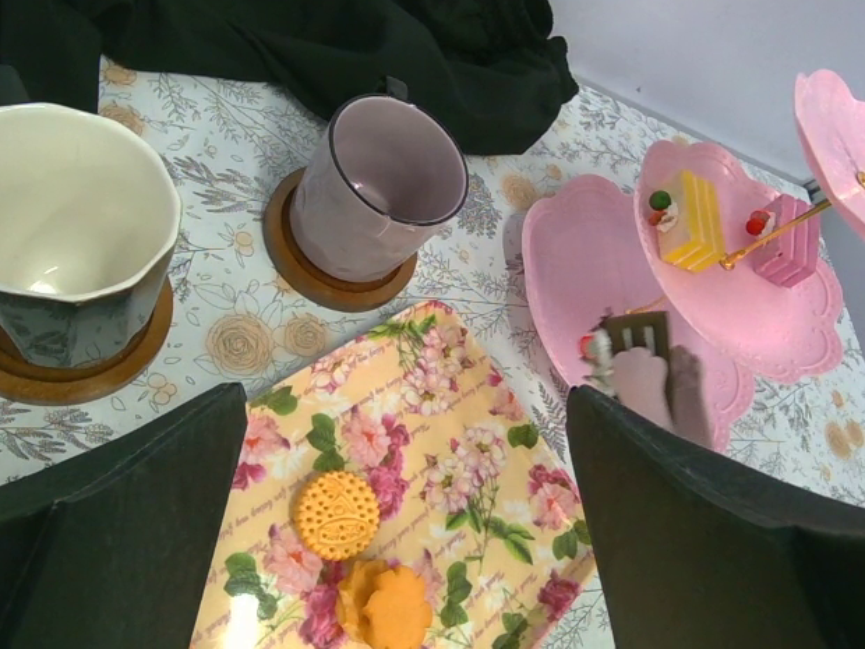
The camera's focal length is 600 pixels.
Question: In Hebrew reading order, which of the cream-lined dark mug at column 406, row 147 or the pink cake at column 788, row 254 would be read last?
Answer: the cream-lined dark mug

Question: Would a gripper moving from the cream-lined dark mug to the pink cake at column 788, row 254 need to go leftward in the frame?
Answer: no

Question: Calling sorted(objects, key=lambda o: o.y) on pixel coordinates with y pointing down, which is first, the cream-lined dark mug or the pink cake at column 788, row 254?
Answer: the cream-lined dark mug

